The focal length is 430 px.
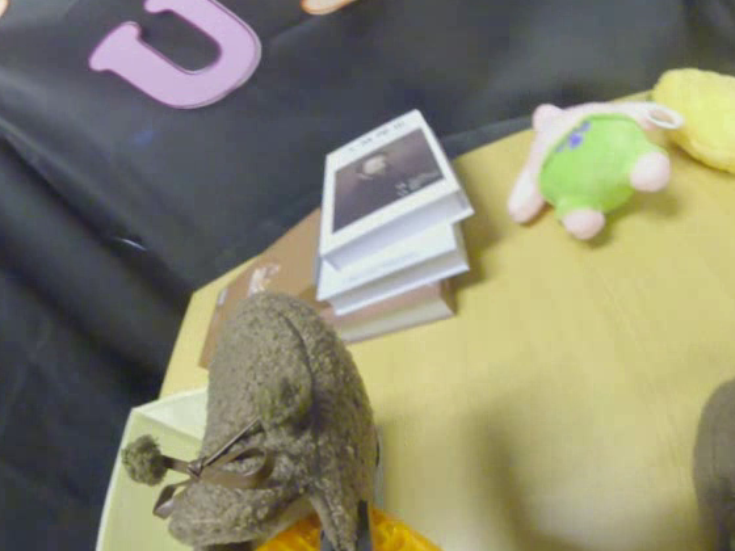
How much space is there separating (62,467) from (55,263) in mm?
523

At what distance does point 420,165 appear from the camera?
1.627 ft

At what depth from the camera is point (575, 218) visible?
396mm

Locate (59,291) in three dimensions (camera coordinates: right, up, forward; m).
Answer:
(-0.693, -0.009, 0.801)

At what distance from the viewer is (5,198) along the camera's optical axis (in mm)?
736

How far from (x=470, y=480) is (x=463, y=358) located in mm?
140

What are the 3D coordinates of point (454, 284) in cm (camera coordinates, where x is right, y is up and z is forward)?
(10.0, -0.9, 49.0)

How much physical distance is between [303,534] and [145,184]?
1.011 metres

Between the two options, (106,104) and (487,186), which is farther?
(106,104)

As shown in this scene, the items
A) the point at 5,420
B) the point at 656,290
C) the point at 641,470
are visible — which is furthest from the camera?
the point at 5,420

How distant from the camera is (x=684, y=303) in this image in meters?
0.313

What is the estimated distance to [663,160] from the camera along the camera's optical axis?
1.075 ft

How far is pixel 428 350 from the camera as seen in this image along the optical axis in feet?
1.454

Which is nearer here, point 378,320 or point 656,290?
point 656,290

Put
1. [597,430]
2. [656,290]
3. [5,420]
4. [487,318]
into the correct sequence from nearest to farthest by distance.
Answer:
[597,430]
[656,290]
[487,318]
[5,420]

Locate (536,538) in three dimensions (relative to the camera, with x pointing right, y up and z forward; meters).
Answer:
(0.133, -0.221, 0.249)

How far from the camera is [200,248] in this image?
1.028 m

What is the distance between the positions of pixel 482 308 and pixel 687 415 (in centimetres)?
24.3

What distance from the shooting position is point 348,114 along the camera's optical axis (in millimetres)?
786

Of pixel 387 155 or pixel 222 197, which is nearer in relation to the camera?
pixel 387 155

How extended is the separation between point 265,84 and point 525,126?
19.11 inches

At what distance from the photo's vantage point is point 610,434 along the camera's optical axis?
10.96 inches

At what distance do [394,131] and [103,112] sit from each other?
669 millimetres
